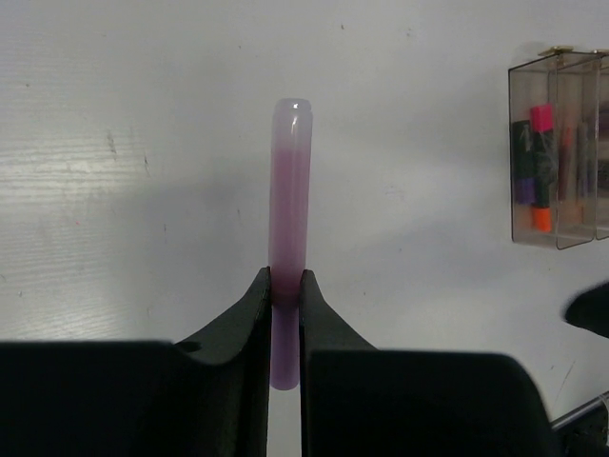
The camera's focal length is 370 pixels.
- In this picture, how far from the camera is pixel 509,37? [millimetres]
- 452 mm
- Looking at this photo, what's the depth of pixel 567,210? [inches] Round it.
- 21 in
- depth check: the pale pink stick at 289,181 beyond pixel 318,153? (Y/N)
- N
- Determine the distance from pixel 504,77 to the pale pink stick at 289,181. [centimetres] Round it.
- 44 cm
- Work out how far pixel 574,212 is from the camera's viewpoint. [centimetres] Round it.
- 54 cm
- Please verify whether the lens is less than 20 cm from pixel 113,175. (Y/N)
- N
